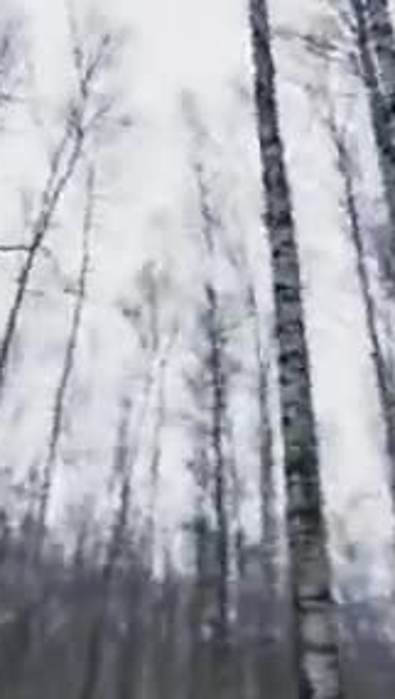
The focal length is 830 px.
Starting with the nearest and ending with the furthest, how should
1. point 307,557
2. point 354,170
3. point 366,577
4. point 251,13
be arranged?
point 307,557 → point 251,13 → point 354,170 → point 366,577

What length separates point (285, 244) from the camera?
630 cm

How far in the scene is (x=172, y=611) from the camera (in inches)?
1382

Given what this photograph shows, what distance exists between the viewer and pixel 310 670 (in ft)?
17.6

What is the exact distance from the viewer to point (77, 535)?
32885mm

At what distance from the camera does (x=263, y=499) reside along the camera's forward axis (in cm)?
1851

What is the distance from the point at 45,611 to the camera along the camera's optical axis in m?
34.5

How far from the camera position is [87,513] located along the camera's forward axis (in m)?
33.3

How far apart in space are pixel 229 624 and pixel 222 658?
1431mm

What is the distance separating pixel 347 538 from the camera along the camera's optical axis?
75.8 ft

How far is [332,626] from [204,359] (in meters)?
12.4

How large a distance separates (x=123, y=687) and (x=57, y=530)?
7.80 m

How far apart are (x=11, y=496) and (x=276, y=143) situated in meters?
22.1

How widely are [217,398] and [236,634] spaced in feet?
26.3

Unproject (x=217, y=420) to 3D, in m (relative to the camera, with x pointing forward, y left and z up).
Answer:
(16.37, -0.35, -1.30)

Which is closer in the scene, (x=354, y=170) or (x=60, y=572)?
(x=354, y=170)

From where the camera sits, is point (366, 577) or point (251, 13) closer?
point (251, 13)

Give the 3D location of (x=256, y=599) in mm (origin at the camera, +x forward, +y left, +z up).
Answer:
(24674, -1575, -6832)

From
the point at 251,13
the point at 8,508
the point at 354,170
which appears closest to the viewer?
the point at 251,13

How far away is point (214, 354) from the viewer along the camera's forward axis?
54.6ft

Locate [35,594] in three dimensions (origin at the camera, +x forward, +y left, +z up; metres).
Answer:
(24.86, 4.69, -6.93)

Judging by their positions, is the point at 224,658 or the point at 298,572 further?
the point at 224,658

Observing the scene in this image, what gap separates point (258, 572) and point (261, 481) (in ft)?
14.4
